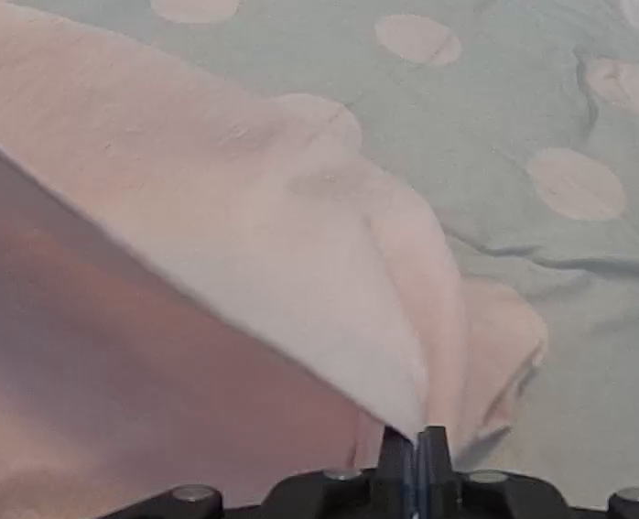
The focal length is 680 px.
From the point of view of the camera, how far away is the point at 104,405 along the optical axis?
273 millimetres

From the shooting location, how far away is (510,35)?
539mm

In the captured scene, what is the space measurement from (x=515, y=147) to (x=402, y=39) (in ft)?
0.444

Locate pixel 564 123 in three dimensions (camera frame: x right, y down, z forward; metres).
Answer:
(0.176, -0.101, 0.471)

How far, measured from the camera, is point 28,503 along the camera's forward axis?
25.7 cm

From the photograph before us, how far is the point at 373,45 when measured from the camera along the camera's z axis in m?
0.507

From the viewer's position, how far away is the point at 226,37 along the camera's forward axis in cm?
49.8

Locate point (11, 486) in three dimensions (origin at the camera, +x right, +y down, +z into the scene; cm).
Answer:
(-13.4, 9.4, 26.1)

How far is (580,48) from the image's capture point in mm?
540

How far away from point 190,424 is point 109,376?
44mm

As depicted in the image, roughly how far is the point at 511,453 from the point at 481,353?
0.055m

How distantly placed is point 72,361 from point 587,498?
0.812ft

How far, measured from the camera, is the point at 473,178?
16.80 inches

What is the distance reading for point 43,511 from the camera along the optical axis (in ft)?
0.840

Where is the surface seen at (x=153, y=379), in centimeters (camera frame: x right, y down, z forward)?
(-6.6, 4.6, 26.2)

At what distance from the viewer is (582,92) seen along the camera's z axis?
498 mm

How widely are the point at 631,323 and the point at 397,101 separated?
0.218 meters
